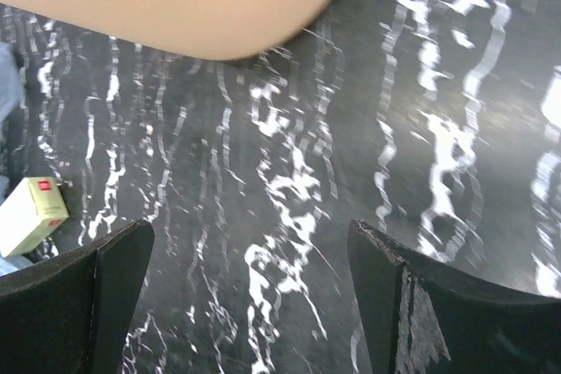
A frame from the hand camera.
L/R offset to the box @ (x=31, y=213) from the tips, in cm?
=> left: 25.8 cm
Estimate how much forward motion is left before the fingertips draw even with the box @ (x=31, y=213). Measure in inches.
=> 6.1 in
